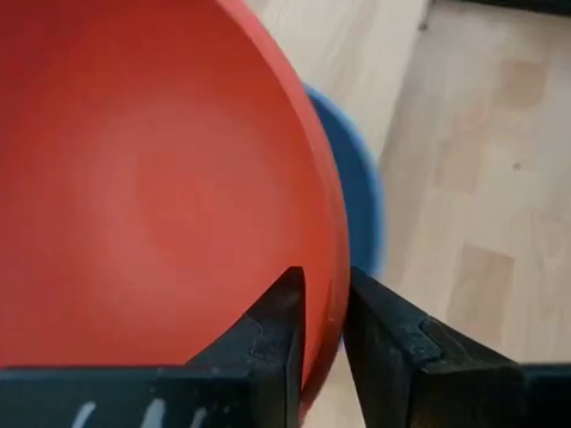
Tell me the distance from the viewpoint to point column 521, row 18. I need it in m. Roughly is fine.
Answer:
0.42 m
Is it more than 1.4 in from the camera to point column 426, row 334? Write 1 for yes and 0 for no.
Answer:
1
